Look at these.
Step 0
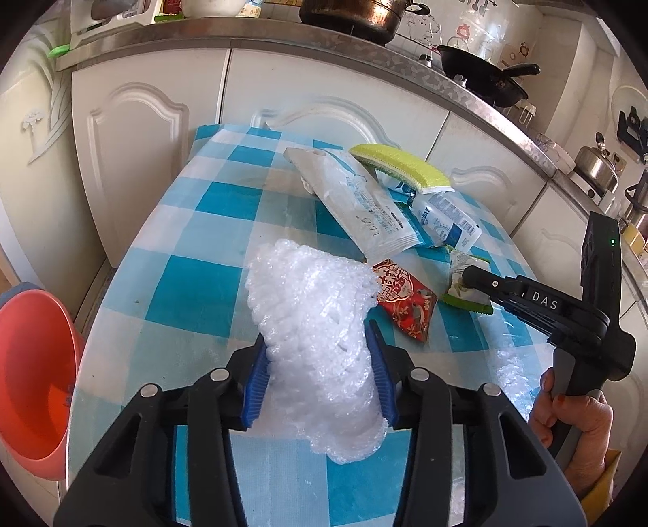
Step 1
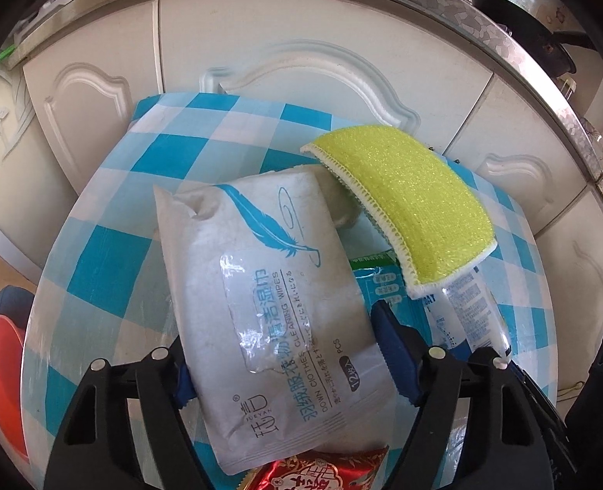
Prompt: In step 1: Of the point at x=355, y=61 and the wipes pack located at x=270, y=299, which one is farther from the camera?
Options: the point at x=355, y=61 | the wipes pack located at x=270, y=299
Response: the point at x=355, y=61

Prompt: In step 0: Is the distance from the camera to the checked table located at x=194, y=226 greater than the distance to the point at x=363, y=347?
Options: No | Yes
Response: Yes

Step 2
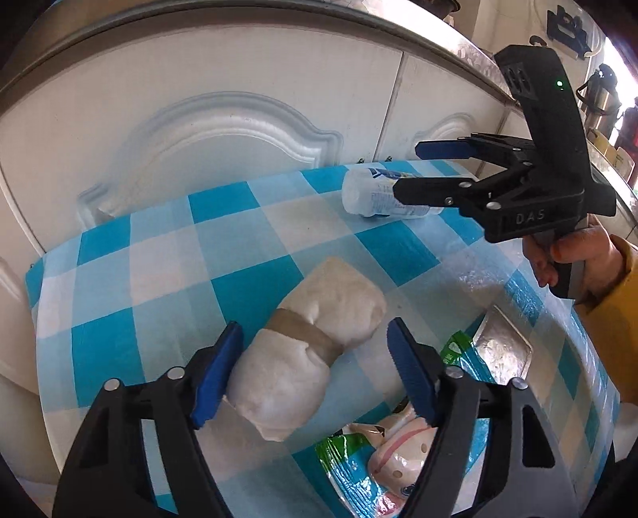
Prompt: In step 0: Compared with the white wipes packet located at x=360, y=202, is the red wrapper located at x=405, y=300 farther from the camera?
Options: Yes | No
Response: No

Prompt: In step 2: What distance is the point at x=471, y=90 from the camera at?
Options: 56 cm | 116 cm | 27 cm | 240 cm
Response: 27 cm

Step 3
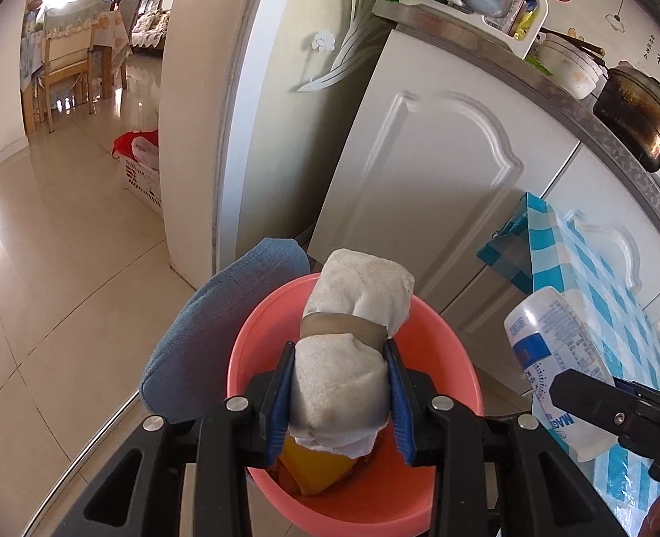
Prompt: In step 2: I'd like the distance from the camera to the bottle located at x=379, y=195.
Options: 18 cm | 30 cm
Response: 18 cm

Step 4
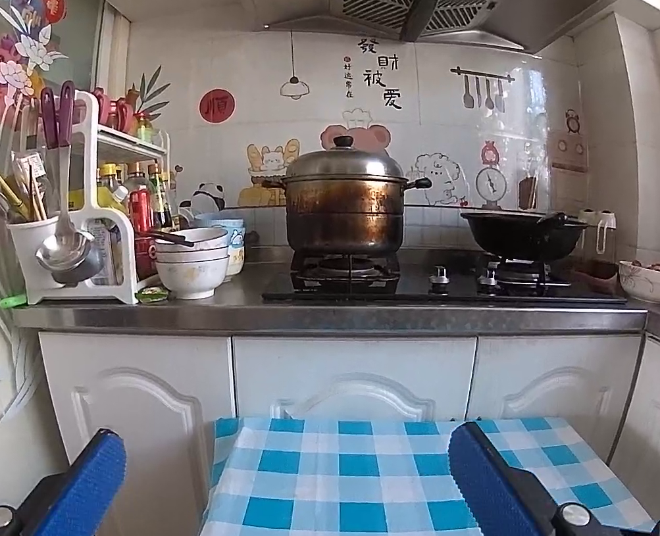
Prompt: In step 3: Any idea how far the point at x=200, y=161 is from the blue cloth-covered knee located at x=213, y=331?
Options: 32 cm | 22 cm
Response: 32 cm

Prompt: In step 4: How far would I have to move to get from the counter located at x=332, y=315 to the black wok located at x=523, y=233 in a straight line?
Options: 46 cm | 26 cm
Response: 46 cm

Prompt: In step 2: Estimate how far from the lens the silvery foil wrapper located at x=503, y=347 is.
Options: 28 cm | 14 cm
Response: 14 cm

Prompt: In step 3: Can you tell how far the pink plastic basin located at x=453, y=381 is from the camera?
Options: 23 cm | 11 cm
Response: 23 cm

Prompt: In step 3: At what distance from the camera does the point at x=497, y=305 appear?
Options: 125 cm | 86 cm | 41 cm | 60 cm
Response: 60 cm

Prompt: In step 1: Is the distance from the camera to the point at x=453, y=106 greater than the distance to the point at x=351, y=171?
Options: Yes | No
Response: Yes

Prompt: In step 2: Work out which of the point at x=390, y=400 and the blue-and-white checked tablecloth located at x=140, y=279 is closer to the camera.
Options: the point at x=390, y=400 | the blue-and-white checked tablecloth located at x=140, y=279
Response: the point at x=390, y=400

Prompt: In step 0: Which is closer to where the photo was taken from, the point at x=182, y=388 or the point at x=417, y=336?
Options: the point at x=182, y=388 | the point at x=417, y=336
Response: the point at x=182, y=388

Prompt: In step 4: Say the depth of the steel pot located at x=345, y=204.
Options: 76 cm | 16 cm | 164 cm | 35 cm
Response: 76 cm

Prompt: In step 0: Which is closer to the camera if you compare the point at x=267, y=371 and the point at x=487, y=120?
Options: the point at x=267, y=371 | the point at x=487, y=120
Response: the point at x=267, y=371

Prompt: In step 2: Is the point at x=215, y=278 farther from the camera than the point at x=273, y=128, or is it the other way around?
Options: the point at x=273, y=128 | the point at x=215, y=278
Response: the point at x=273, y=128

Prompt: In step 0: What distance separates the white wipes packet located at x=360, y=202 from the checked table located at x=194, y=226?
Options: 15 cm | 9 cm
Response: 15 cm

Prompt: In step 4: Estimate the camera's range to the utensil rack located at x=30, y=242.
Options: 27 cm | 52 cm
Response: 52 cm

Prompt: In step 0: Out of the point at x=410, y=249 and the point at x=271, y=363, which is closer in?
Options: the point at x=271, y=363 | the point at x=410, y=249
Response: the point at x=271, y=363

